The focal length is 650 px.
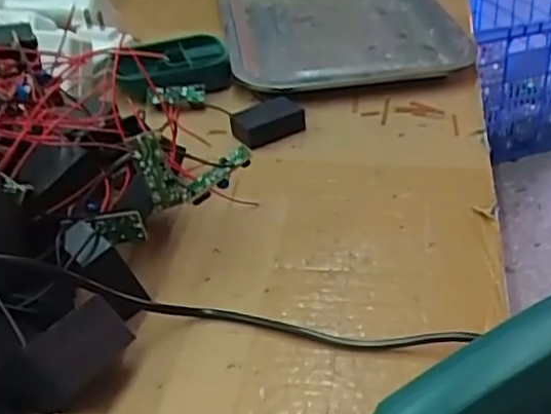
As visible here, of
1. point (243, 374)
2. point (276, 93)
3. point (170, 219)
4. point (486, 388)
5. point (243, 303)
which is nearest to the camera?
point (486, 388)

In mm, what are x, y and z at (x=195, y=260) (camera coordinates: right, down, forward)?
(-46, 32, 389)

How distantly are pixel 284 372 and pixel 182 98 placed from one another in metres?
0.29

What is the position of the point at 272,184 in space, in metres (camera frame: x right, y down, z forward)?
(-0.001, -0.015, 0.444)

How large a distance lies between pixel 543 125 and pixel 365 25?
1.50m

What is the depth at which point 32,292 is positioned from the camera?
0.32 meters

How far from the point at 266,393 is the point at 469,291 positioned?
0.415ft

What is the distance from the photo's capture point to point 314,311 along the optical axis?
13.49 inches

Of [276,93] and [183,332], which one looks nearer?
[183,332]

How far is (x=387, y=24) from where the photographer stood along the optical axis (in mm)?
668

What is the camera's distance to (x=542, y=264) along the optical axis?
155.1cm

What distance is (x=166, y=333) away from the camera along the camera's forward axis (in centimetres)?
34.2

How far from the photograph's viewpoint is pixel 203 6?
0.75m

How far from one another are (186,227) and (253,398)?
139 millimetres

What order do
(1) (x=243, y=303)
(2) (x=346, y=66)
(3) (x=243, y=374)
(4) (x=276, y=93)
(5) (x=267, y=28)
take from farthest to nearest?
1. (5) (x=267, y=28)
2. (2) (x=346, y=66)
3. (4) (x=276, y=93)
4. (1) (x=243, y=303)
5. (3) (x=243, y=374)

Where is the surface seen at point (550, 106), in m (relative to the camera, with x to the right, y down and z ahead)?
(0.853, -0.316, 1.945)

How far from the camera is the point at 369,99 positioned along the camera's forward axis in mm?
528

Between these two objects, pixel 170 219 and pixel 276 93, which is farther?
pixel 276 93

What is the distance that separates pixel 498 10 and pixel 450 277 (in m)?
2.18

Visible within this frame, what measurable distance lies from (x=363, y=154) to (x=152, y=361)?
0.709ft

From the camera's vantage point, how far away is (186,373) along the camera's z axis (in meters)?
0.32

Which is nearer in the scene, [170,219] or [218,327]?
[218,327]

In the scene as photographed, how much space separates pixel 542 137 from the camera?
1.96 metres
